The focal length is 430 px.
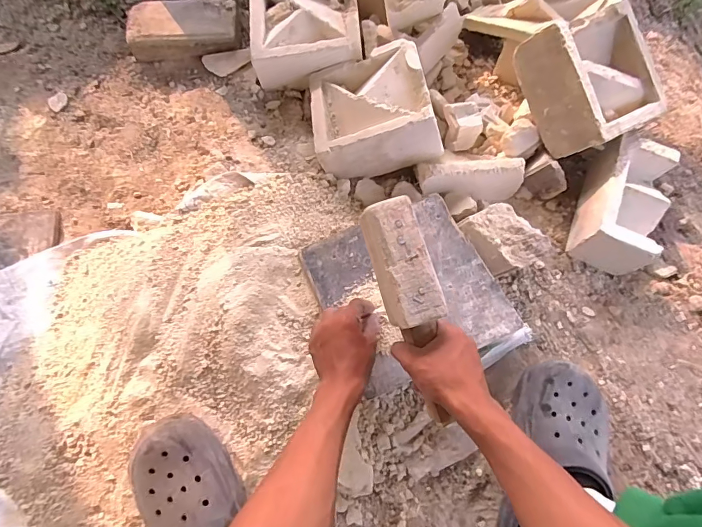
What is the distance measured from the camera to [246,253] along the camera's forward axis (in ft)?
2.05

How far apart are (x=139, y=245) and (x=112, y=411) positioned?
10.04 inches

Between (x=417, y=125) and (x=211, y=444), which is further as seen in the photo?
(x=417, y=125)

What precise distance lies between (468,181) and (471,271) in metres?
0.16

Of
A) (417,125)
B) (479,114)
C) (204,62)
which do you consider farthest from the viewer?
(204,62)

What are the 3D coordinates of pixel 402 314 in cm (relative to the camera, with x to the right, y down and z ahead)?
(5.4, 5.4, 44.9)

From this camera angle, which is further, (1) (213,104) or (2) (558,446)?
(1) (213,104)

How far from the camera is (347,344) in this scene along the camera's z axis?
51.1 cm

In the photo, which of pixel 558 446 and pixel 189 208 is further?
pixel 189 208

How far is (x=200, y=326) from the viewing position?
0.59 metres

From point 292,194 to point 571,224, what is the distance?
0.49 m

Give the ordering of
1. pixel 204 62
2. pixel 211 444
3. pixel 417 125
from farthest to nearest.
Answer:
pixel 204 62, pixel 417 125, pixel 211 444

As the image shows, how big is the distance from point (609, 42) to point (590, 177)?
0.22m

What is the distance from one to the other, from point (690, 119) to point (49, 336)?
117.5cm

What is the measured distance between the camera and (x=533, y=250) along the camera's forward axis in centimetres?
63.1

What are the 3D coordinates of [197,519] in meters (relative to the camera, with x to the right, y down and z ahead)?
(-0.172, 0.287, 0.481)

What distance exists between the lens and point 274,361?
58.7cm

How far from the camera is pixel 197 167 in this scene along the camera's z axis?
754mm

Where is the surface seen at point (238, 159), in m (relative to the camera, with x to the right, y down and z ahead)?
(-0.200, -0.184, 0.749)

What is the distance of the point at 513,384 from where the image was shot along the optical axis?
0.65m

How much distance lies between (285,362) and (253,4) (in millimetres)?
650

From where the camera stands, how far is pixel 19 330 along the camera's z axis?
631mm

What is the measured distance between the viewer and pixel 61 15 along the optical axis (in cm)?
88.3
